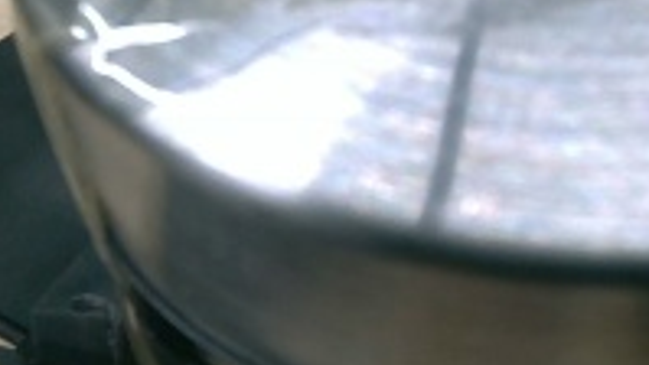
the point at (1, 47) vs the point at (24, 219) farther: The point at (1, 47)
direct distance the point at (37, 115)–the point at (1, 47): 6.0cm
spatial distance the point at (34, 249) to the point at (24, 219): 1.8cm
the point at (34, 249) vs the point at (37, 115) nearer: The point at (34, 249)
